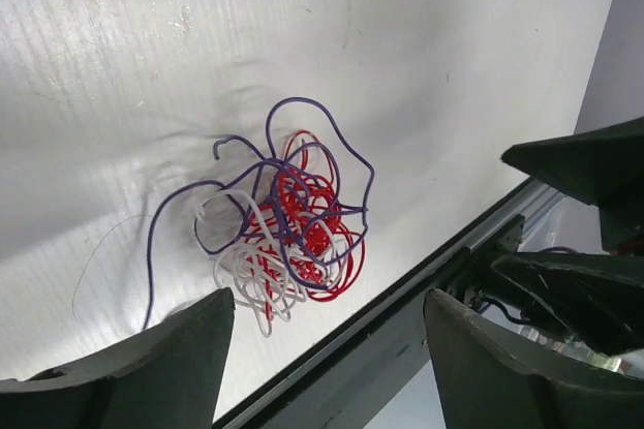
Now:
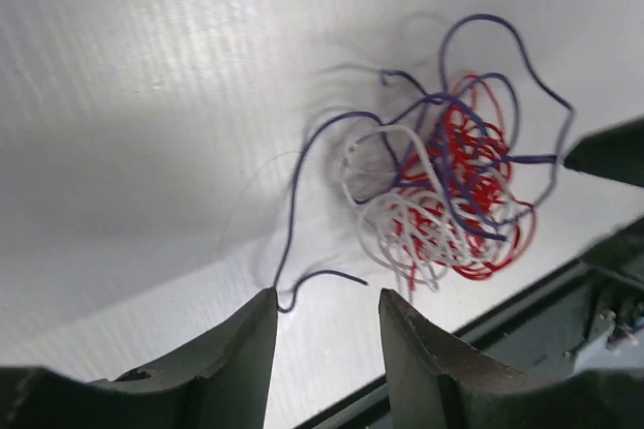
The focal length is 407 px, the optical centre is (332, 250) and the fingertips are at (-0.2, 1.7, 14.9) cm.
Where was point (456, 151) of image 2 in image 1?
[288, 207]
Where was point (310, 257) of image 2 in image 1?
[174, 297]
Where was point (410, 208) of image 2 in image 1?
[258, 254]
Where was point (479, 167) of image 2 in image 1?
[307, 220]
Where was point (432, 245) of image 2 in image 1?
[280, 282]
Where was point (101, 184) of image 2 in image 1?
out of view
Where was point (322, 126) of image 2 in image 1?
[168, 197]
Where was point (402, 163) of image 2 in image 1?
[248, 215]
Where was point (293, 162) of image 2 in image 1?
[138, 225]
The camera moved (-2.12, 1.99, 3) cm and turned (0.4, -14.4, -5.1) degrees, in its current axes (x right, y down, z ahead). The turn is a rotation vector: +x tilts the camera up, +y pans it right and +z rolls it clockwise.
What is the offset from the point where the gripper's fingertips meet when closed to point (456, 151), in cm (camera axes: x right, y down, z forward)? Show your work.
Same point in image 1: (288, 207)
Lens distortion: small
With the camera's turn undone = (288, 207) rotated by (-0.4, 14.4, 5.1) degrees = (395, 210)
Disparity in x = 395 − 456 = -61 px
Pixels from centre = 395 − 332 = 63 px
Depth = (focal length × move right − pixels from centre × move ahead) / disparity = (407 × (-2.12) − 63 × 3) / (-61) = (-862.84 − 189) / (-61) = -1051.84 / (-61) = 17.2 cm
Right of the camera = (x − centre x) × depth / focal length = (456 − 332) × 17.2 / 407 = 5.2 cm
Down from the camera = (y − centre y) × depth / focal length = (151 − 250) × 17.2 / 407 = -4.2 cm
Offset = (right, down, depth) − fingertips = (5.2, -4.2, 17.2) − (-0.2, 1.7, 14.9) = (5.4, -5.9, 2.3) cm
Between the fingers? no
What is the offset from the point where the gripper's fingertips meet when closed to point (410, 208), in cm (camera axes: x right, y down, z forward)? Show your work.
Same point in image 1: (258, 254)
Lens distortion: small
With the camera's turn undone = (258, 254) rotated by (-0.4, 14.4, 5.1) degrees = (361, 255)
Disparity in x = 361 − 410 = -49 px
Pixels from centre = 361 − 332 = 29 px
Depth = (focal length × move right − pixels from centre × move ahead) / disparity = (407 × (-2.12) − 29 × 3) / (-49) = (-862.84 − 87) / (-49) = -949.84 / (-49) = 19.4 cm
Right of the camera = (x − centre x) × depth / focal length = (410 − 332) × 19.4 / 407 = 3.7 cm
Down from the camera = (y − centre y) × depth / focal length = (208 − 250) × 19.4 / 407 = -2.0 cm
Offset = (right, down, depth) − fingertips = (3.7, -2.0, 19.4) − (-0.2, 1.7, 14.9) = (3.9, -3.7, 4.5) cm
Between the fingers? no
